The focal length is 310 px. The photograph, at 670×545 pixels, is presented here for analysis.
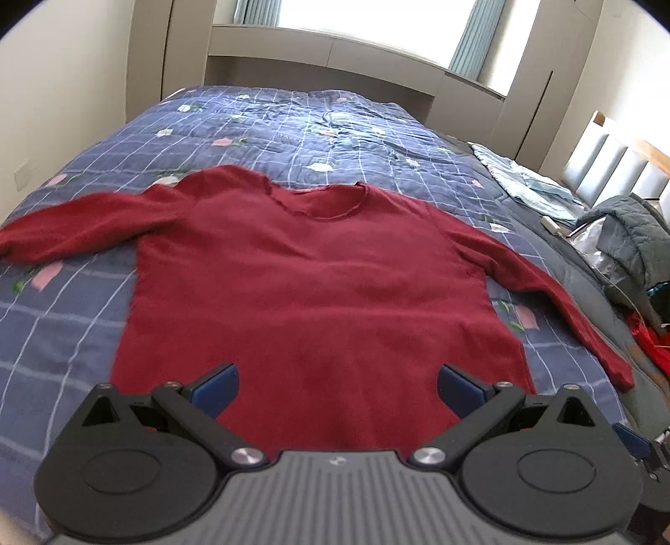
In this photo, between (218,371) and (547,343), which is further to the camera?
(547,343)

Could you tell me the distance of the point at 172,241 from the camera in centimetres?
30.2

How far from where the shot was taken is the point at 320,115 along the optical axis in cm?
87.8

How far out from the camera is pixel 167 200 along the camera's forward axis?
0.347 meters

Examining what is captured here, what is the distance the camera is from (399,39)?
166.0 centimetres

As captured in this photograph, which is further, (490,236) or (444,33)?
(444,33)

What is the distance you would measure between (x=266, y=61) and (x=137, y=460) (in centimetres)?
207.5

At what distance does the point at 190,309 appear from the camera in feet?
0.830

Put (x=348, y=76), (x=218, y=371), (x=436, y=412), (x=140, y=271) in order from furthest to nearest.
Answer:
(x=348, y=76)
(x=140, y=271)
(x=436, y=412)
(x=218, y=371)

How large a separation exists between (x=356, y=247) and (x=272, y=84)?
5.915 feet

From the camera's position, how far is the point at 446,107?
5.190 feet

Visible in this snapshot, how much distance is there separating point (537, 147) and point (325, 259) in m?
2.240

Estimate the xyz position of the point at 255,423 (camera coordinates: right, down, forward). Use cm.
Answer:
(-5.8, 9.1, 19.5)

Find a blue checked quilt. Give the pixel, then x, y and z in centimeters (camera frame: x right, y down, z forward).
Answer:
(318,122), at (-6.1, -48.8, 81.0)

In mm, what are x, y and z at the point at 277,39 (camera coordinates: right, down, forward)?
(-336, -1362, 1258)

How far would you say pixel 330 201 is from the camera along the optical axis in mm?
439

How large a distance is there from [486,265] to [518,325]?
98 mm

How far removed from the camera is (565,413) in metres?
0.076
